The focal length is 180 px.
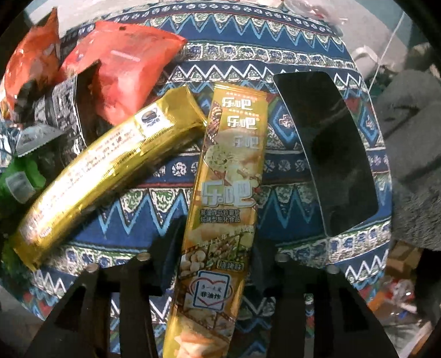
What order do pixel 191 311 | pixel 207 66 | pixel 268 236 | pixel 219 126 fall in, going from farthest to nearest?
pixel 207 66, pixel 268 236, pixel 219 126, pixel 191 311

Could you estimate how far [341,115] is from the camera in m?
0.14

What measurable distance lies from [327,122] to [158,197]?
15.9cm

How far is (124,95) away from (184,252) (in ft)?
0.43

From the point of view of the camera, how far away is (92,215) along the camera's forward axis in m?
0.11

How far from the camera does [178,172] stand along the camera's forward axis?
131 mm

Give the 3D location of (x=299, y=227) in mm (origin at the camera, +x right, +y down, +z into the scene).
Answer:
(65, 39, 130)

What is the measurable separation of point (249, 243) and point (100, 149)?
4.15 inches

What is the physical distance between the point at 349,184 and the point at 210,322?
152 millimetres

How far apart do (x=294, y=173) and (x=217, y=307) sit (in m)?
0.11

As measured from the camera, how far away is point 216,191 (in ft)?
0.32

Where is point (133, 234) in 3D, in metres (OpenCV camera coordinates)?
(-0.065, 0.041, 0.115)

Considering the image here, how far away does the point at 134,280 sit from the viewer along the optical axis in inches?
2.30

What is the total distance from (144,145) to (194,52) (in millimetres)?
124

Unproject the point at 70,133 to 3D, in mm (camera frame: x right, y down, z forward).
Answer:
(-118, -37, 98)

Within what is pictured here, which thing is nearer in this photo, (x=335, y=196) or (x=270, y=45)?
(x=335, y=196)

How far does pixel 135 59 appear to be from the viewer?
115 millimetres

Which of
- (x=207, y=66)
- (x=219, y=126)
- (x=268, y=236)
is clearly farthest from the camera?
(x=207, y=66)

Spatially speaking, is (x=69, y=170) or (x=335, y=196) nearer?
(x=69, y=170)

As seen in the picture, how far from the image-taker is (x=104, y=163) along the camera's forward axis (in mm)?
91

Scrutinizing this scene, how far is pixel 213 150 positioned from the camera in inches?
4.05

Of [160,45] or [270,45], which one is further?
[270,45]

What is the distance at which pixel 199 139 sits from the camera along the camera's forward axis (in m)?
0.14
